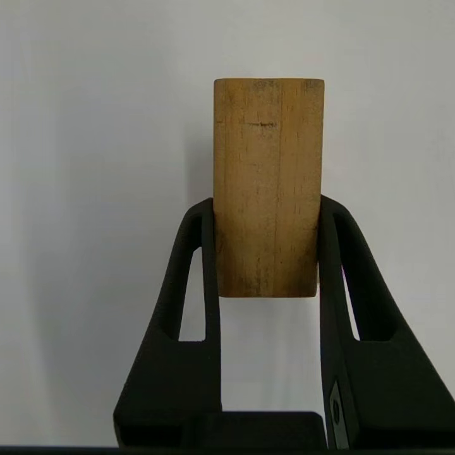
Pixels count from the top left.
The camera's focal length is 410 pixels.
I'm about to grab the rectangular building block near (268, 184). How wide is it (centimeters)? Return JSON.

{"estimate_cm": 3.2}

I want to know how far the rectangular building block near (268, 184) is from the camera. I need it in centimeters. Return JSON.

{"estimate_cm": 12.2}

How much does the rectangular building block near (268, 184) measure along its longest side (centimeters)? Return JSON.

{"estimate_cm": 6.6}

